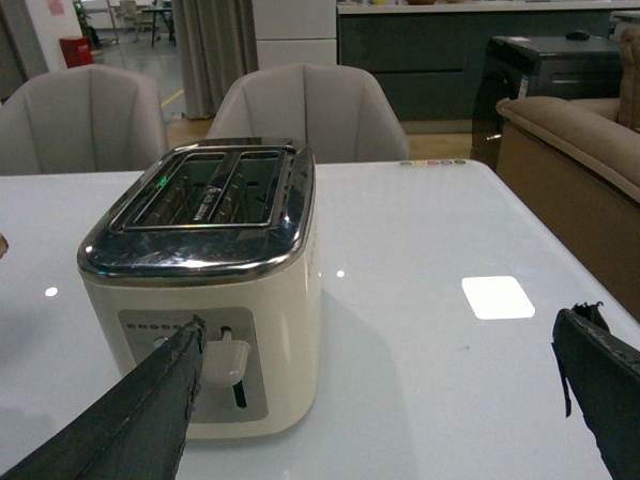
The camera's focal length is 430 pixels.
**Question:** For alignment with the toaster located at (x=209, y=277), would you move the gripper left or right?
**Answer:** Left

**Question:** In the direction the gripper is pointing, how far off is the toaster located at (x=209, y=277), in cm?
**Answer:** About 12.3 centimetres

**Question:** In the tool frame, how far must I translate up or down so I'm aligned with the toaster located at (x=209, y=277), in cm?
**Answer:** Down: 7.8 centimetres

